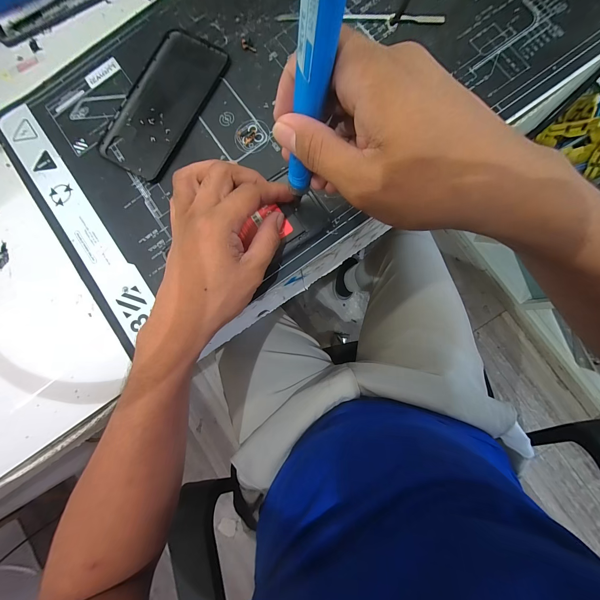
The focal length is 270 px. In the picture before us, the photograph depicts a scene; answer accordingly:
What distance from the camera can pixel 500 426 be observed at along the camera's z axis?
0.341 meters

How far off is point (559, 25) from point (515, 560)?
0.449 meters

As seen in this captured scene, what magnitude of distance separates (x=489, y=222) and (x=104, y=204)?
33.9 cm

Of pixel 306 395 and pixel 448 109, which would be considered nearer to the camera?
pixel 448 109

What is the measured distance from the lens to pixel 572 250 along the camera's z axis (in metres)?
0.141

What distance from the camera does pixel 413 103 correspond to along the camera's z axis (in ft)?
0.393

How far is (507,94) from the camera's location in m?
0.265

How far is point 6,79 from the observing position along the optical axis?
0.314m

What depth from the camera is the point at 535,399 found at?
0.969 meters

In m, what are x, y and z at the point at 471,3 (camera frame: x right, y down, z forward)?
(0.174, -0.301, 0.277)

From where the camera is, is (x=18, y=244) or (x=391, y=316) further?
(x=391, y=316)

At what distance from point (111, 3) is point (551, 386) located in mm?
1435

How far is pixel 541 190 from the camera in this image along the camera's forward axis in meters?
0.127

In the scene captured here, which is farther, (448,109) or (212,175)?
(212,175)

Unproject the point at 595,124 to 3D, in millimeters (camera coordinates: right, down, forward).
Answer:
(703, -418, 651)

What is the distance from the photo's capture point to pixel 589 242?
13.5 centimetres

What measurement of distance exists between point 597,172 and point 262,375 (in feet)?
3.046

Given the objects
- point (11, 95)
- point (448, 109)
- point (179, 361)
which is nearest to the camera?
point (448, 109)

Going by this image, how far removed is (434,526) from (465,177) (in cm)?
22.7

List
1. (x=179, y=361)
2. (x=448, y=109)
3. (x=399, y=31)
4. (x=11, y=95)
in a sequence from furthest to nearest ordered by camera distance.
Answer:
1. (x=11, y=95)
2. (x=399, y=31)
3. (x=179, y=361)
4. (x=448, y=109)

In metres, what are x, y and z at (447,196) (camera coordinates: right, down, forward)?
(0.071, -0.049, 0.131)

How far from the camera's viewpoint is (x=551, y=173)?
127mm

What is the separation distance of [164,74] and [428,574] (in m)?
0.479
